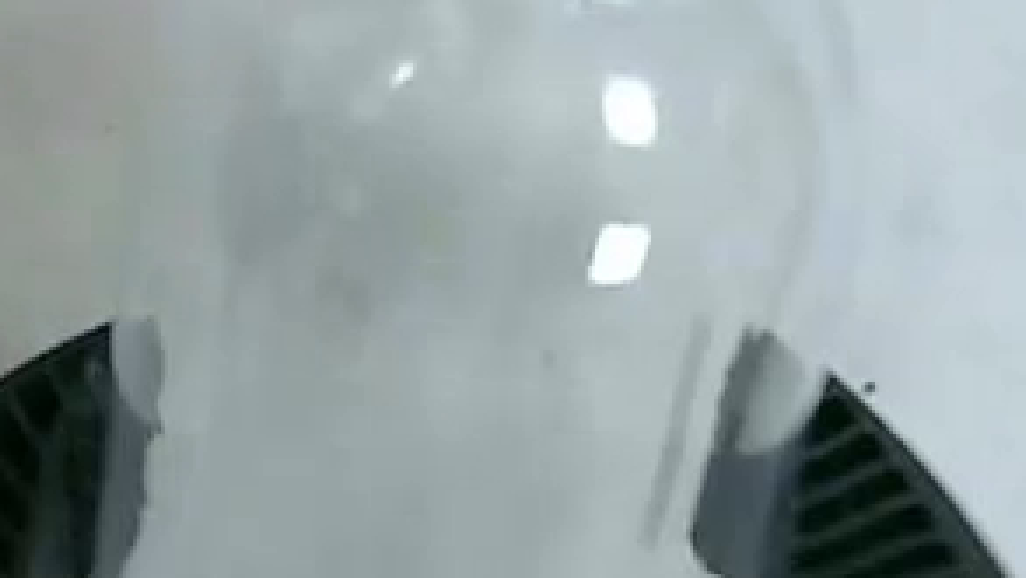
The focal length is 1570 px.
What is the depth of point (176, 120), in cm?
13.3
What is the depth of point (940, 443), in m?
0.148
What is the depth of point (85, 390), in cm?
12.9
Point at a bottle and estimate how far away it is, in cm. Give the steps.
Pixel: (488, 253)
Edge pixels: (138, 253), (812, 382)
Size in pixels = sqrt((812 - 138)^2 + (382 - 253)^2) = 686 px
Physical size: about 5.8 cm
Distance = focal length * physical size / size in pixels = 1570 * 5.8 / 686 = 13.3 cm
